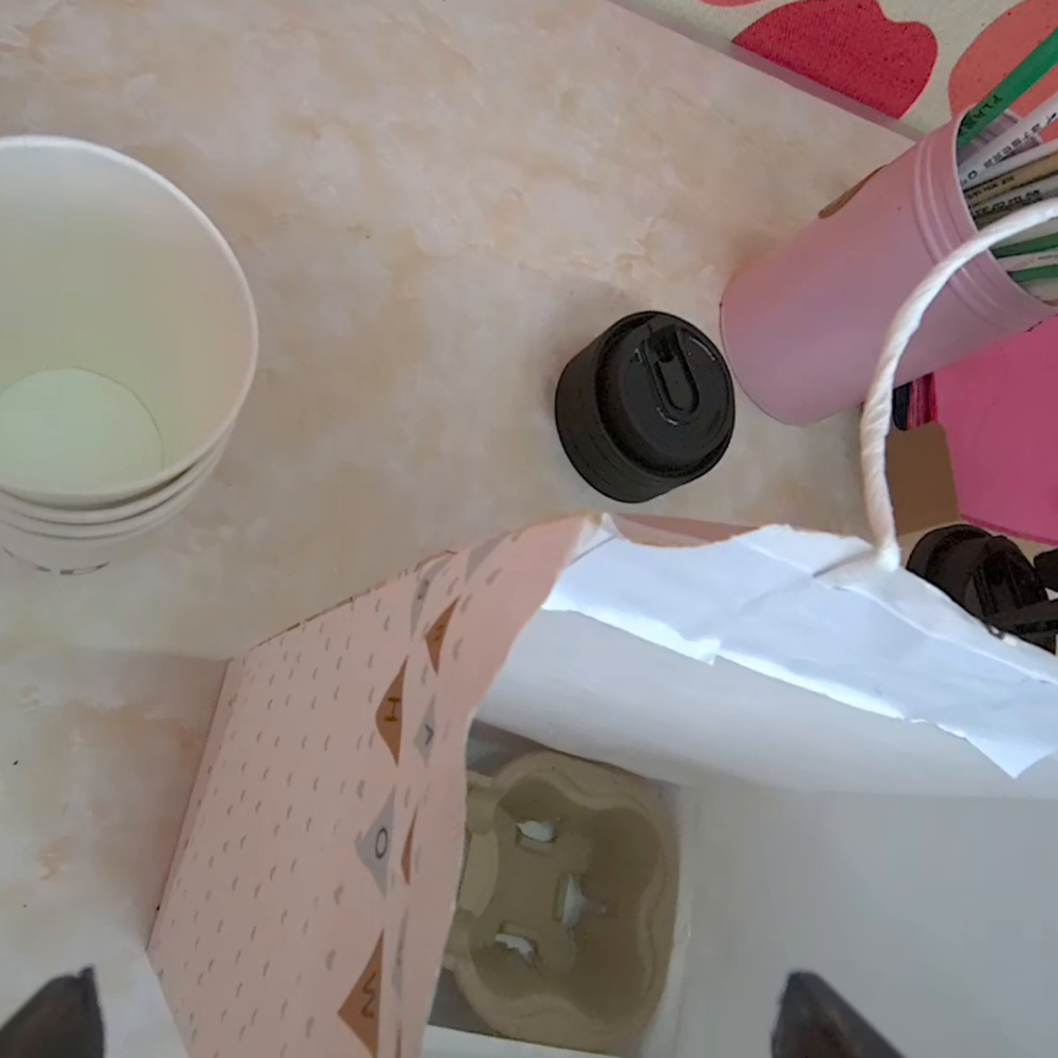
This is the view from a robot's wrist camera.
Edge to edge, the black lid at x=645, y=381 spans 90 mm.
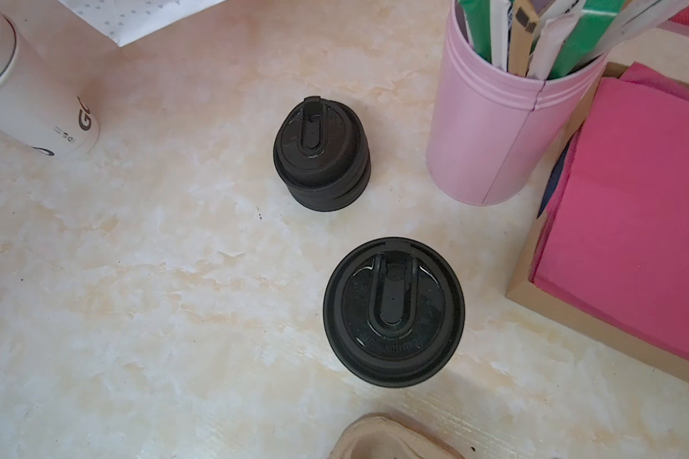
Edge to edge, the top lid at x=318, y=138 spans 74 mm.
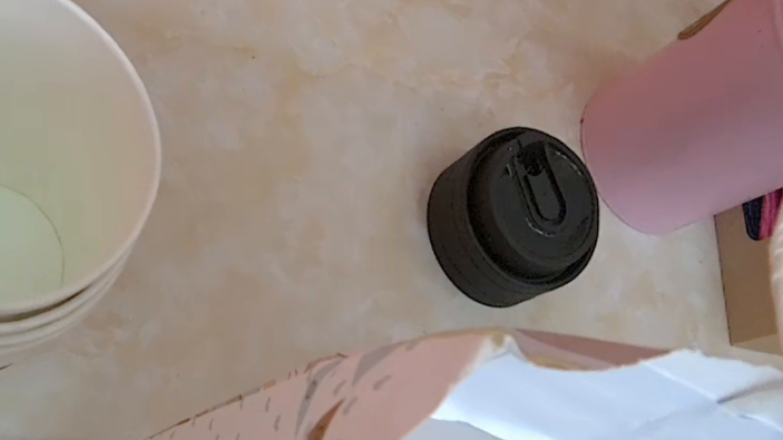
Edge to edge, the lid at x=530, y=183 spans 73 mm.
